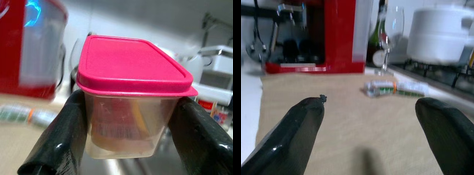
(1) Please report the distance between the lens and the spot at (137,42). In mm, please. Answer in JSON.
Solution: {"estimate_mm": 141}
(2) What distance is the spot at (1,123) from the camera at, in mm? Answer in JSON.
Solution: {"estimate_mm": 258}
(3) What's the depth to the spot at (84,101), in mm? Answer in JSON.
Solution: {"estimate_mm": 81}
